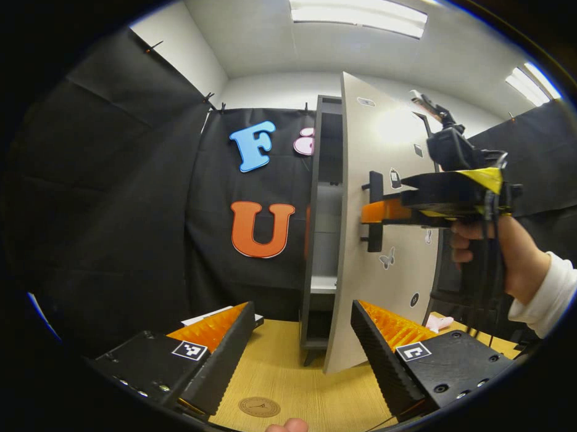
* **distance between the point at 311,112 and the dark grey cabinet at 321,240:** 0.99 meters
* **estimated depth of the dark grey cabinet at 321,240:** 0.70 meters
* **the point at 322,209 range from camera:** 0.72 meters
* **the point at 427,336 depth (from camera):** 0.07 meters
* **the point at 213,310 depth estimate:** 0.83 meters
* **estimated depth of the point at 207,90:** 1.29 meters
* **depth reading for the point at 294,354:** 0.51 meters
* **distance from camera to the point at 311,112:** 1.14 meters
